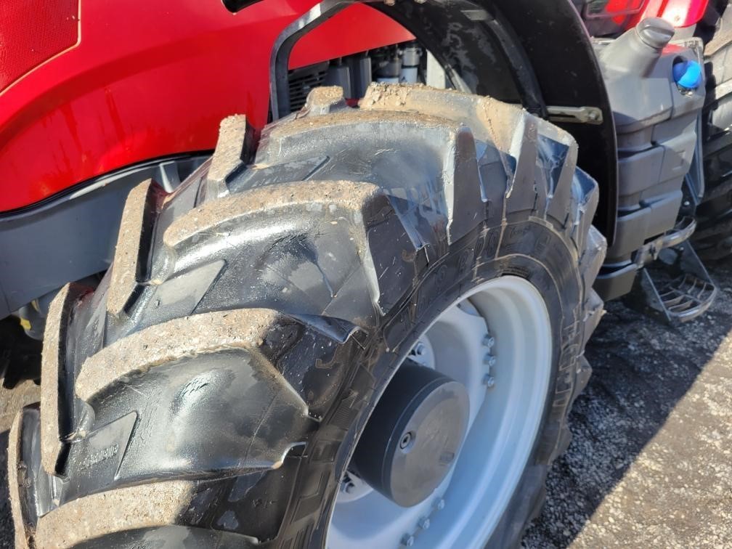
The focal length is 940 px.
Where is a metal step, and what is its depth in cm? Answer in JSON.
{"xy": [674, 285], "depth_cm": 287.9}
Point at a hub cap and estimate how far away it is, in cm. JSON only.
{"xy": [413, 436], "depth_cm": 184.5}
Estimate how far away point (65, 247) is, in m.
1.821
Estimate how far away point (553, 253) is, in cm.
186.5
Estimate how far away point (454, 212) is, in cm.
160.1
